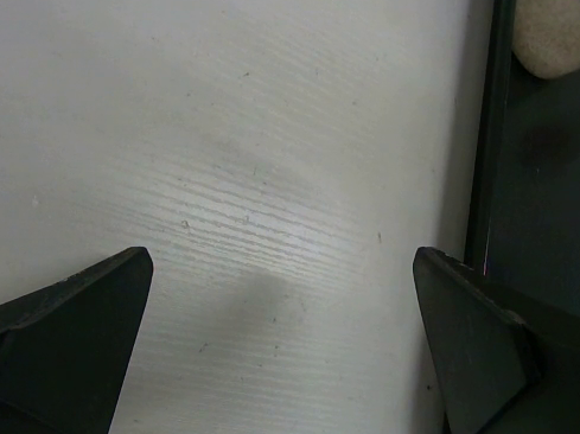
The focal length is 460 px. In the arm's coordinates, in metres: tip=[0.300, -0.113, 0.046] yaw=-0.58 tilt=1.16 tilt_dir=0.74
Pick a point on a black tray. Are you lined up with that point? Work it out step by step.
Black tray: at (573, 206)
Where the gripper would land if lowered vertically: (237, 267)
Error right in the picture ≈ 0.223 m
Error up in the picture ≈ 0.045 m
Picture right, in the arm's axes = (cos(yaw), sin(yaw)) = (cos(-0.58), sin(-0.58)) = (0.836, -0.548)
Picture up, in the arm's axes = (-sin(yaw), cos(yaw)) = (0.548, 0.836)
Move = error right × picture right + error up × picture up = 0.223 × (0.836, -0.548) + 0.045 × (0.548, 0.836) = (0.211, -0.085) m
Goal = tip + move = (0.300, -0.113) + (0.211, -0.085) = (0.511, -0.198) m
Length of the move = √(0.211² + (-0.085)²) = 0.227 m
Lined up (within 0.02 m)? 0.227 ≥ 0.02, so no
